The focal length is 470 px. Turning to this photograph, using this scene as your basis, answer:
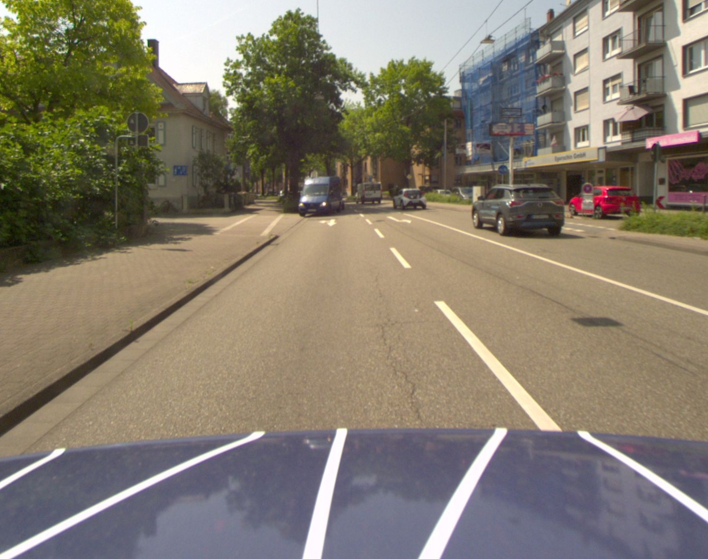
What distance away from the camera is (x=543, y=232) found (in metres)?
13.2

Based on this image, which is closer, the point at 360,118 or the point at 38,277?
the point at 38,277

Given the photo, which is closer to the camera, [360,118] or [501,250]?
[501,250]

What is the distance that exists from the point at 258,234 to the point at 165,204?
586 inches

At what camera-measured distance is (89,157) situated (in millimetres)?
12961

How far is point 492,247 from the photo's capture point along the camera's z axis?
42.5 ft

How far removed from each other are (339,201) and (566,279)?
77.6 feet

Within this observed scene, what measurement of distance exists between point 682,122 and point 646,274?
21.2 metres

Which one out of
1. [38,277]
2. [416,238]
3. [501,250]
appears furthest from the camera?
[416,238]

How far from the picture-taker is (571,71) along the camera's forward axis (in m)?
35.0

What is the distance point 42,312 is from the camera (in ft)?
21.7

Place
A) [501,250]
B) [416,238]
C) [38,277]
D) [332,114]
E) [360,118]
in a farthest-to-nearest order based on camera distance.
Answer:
[360,118] → [332,114] → [416,238] → [501,250] → [38,277]

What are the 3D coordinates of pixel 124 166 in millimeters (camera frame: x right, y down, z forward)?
(-6938, -3396, 13589)

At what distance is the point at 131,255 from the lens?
461 inches

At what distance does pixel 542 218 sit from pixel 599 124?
24.1 meters

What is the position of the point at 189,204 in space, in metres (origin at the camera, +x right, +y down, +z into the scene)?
(-10.91, -4.96, 30.20)

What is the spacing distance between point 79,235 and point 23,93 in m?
12.8

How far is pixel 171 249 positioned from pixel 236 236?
4.37 meters

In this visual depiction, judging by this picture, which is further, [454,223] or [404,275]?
[454,223]

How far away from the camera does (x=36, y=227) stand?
10.6m

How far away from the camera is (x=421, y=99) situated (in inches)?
2218

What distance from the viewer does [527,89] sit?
40.2m

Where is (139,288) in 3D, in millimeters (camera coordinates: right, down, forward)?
(-3720, 121, 8196)
